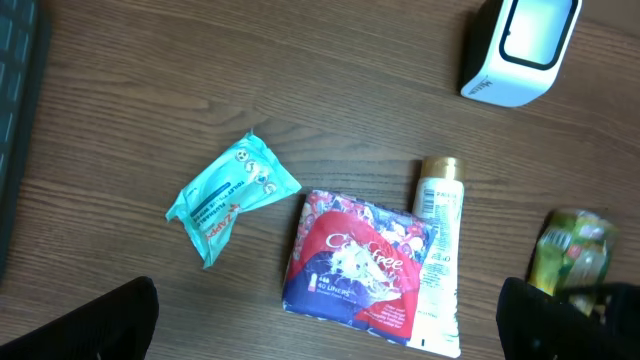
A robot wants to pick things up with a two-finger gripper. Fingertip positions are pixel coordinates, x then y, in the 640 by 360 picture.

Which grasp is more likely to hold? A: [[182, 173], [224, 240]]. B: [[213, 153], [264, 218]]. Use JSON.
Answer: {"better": "B", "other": "slips"}

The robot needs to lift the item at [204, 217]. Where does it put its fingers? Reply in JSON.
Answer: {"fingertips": [[201, 163], [251, 222]]}

